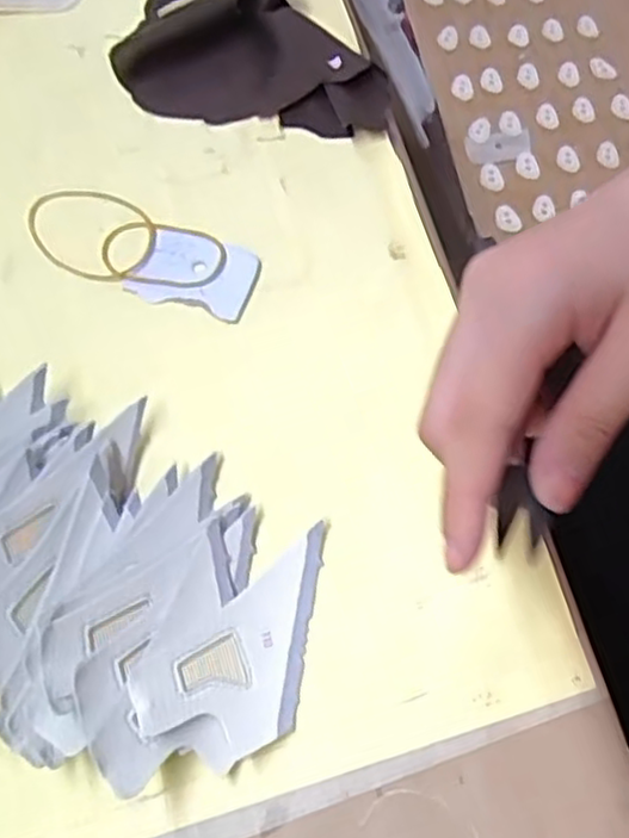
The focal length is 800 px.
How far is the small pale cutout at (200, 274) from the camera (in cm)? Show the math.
Edges: (130, 272), (248, 303)
Real size ≈ 5.4 cm
Apparent size = √((248 - 130)² + (303 - 272)²) = 122 px
Depth = focal length · real size / apparent size = 800 · 5.4 / 122 = 35.4 cm
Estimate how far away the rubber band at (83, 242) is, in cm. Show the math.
Edges: (27, 231), (157, 231)
Real size ≈ 5.8 cm
Apparent size = 157 - 27 = 130 px
Depth = focal length · real size / apparent size = 800 · 5.8 / 130 = 35.7 cm
